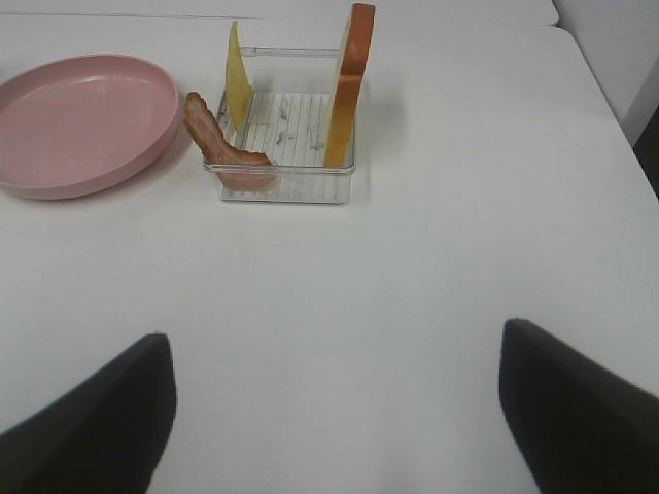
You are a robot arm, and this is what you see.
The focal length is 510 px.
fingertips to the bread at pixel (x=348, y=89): 0.345 m
